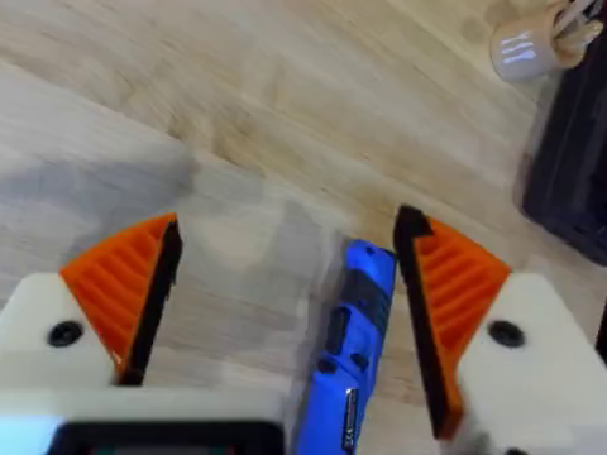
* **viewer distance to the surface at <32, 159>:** 265 mm
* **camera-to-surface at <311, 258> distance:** 363 mm
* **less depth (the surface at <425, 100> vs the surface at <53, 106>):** the surface at <53, 106>
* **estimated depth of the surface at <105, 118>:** 285 mm
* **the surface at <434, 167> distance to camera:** 423 mm
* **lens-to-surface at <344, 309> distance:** 344 mm
